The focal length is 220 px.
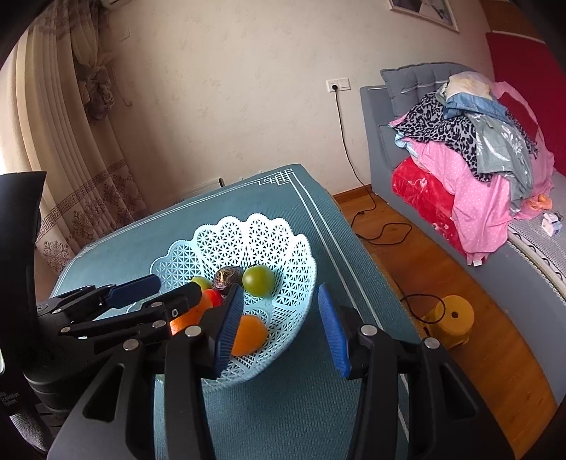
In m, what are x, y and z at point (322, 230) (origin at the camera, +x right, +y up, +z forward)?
(0.059, 0.004, 0.306)

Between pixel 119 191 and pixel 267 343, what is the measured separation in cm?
144.8

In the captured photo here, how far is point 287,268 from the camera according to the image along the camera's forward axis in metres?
0.23

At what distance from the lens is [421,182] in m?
1.06

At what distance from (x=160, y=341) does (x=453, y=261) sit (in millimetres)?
1360

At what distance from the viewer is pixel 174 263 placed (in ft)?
0.86

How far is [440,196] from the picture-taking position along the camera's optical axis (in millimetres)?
921

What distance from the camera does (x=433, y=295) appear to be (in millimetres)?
853

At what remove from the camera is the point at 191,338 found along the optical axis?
0.07 metres

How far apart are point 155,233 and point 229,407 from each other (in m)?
0.41

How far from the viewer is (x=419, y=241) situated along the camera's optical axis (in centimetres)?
115.1

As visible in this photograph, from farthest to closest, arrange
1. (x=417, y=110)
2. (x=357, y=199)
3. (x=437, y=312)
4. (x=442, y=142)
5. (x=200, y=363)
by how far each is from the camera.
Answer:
(x=357, y=199) > (x=417, y=110) > (x=442, y=142) > (x=437, y=312) > (x=200, y=363)

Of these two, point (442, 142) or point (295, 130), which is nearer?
point (442, 142)

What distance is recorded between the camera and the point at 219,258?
10.97 inches

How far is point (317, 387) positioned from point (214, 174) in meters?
1.44

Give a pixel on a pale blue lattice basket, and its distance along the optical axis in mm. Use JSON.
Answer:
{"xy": [283, 248], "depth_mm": 237}

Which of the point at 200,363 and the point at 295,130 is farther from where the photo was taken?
the point at 295,130

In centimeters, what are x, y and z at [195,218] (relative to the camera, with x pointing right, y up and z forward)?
(-18.1, 3.2, 43.9)

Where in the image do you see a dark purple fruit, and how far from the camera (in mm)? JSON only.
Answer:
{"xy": [226, 278], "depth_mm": 236}

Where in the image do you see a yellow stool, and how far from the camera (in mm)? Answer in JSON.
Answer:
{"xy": [453, 318], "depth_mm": 590}

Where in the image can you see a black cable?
[386,226]
